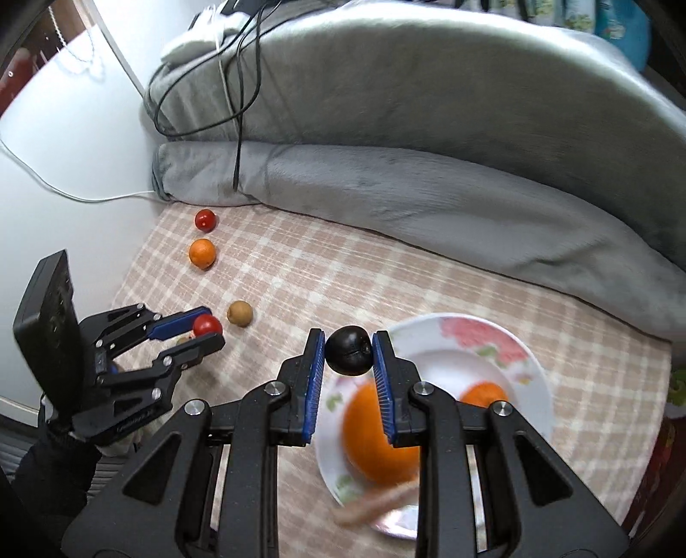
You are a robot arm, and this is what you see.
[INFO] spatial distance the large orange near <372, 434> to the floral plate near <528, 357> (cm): 12.5
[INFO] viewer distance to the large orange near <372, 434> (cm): 13.0
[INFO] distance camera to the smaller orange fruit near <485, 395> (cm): 14.9
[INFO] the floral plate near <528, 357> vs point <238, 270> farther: point <238, 270>
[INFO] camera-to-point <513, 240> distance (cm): 19.7
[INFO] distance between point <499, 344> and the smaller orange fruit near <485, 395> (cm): 4.1
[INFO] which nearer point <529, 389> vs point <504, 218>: point <529, 389>
